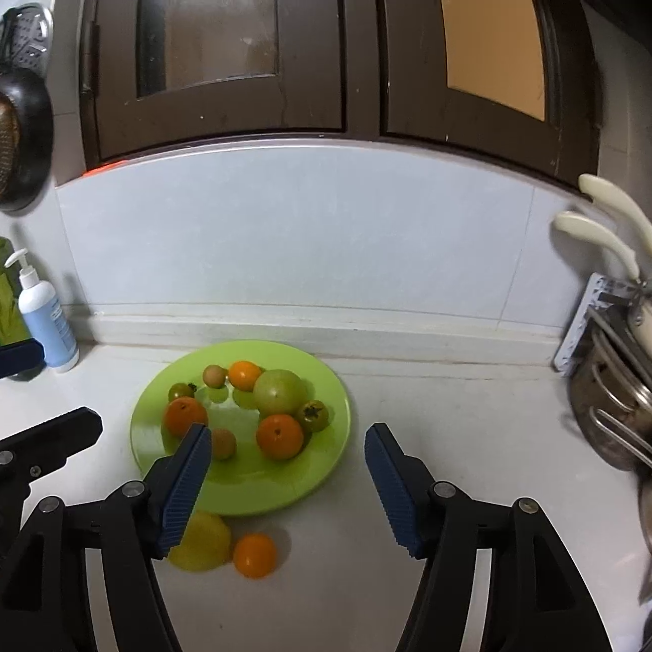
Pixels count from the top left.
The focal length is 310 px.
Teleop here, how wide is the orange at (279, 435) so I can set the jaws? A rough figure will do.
40mm
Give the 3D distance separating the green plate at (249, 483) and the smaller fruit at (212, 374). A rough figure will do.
128mm
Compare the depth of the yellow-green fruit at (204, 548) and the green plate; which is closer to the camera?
The yellow-green fruit
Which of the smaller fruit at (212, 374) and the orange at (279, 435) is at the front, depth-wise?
The orange
